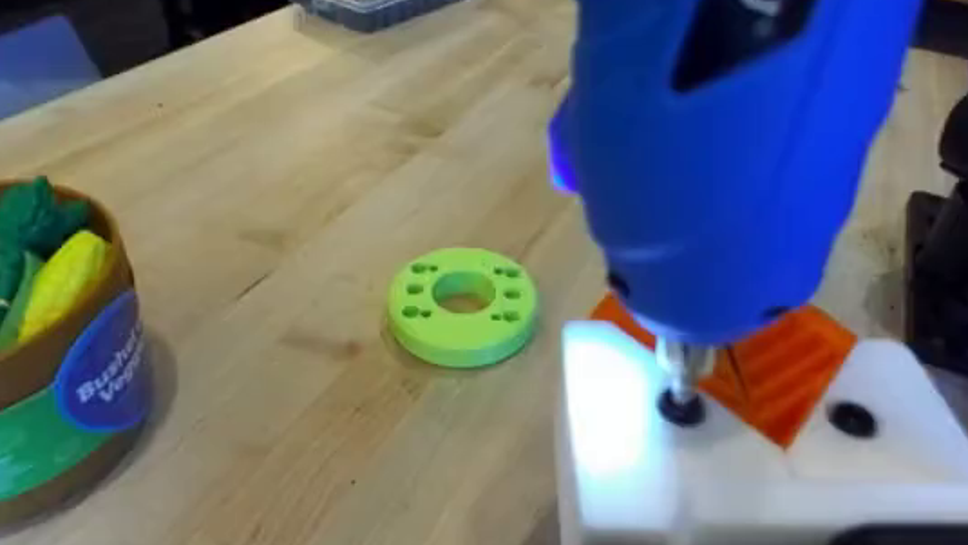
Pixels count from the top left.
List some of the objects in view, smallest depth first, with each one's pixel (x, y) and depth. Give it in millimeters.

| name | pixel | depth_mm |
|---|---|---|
| yellow toy corn | [78, 263] | 270 |
| green plastic ring | [449, 306] | 405 |

